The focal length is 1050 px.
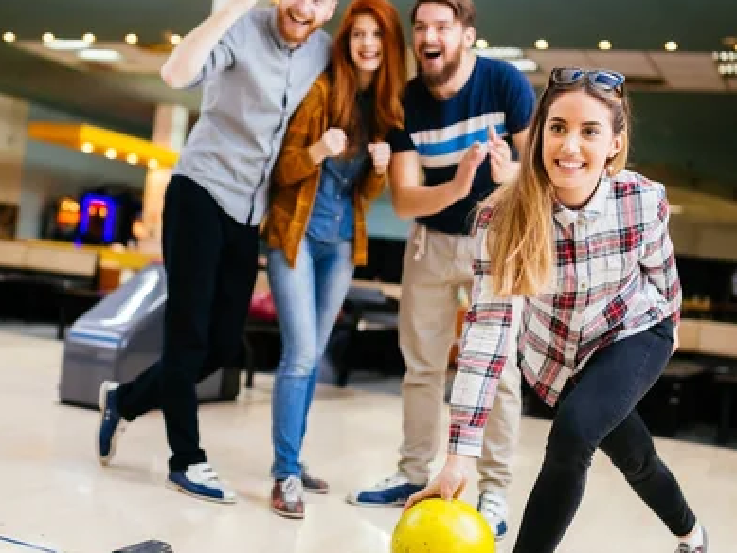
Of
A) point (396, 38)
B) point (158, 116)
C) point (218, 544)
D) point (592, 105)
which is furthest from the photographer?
point (158, 116)

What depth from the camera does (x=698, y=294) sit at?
1662 cm

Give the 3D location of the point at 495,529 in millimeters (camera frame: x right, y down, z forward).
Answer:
(332, 664, 2768)

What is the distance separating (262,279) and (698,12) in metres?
4.28

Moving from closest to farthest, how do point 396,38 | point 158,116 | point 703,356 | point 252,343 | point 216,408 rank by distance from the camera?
point 396,38
point 216,408
point 252,343
point 703,356
point 158,116

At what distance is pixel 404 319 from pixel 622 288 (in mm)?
1034

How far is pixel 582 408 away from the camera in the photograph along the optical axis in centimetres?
196

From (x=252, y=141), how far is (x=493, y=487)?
1.13 meters

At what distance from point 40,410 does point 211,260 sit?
1789 mm

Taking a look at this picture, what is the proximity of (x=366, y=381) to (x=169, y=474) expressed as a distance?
4824 millimetres

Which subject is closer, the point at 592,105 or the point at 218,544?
the point at 592,105

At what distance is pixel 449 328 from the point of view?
3025 millimetres

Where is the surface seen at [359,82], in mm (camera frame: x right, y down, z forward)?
(-27, -529, 2898)

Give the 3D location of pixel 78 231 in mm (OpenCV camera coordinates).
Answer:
(-5627, -869, 20195)

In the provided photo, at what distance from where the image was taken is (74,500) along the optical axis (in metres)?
2.68

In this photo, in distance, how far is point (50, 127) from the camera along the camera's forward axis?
12842 mm

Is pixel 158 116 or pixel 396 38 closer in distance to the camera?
pixel 396 38

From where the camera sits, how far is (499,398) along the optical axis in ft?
9.47

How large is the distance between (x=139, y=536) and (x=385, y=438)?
2230mm

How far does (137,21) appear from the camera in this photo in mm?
11446

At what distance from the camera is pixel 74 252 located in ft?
38.5

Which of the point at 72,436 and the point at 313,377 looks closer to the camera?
the point at 313,377

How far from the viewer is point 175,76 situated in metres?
2.60
